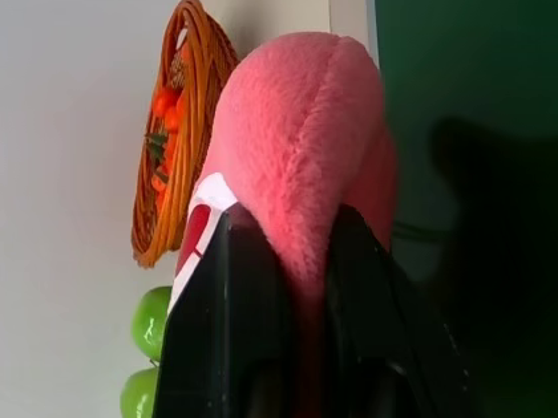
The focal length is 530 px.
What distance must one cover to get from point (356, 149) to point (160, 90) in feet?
1.748

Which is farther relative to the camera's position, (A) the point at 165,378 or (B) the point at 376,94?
(B) the point at 376,94

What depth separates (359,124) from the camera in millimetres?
84

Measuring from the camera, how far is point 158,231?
0.433 metres

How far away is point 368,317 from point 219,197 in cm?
3.5

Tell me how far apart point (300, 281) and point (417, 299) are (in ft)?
0.049

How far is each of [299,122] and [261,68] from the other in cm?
1.5

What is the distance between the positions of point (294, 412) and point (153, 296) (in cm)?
44.0

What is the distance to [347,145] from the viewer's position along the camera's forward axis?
8.0 centimetres

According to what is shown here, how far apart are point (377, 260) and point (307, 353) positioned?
16 mm

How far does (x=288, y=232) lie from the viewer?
0.073 m

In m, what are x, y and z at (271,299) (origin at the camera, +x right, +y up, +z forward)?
(-0.001, -0.011, 0.064)

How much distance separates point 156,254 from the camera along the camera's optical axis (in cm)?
45.9

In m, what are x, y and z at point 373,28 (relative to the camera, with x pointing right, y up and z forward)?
(0.034, 0.065, 0.189)

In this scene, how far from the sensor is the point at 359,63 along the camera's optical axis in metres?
0.090

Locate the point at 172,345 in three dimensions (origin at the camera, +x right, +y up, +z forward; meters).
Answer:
(-0.013, -0.016, 0.062)

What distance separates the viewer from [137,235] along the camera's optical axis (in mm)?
572

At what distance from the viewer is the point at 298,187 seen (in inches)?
2.91

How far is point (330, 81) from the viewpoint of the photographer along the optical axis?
8.4cm
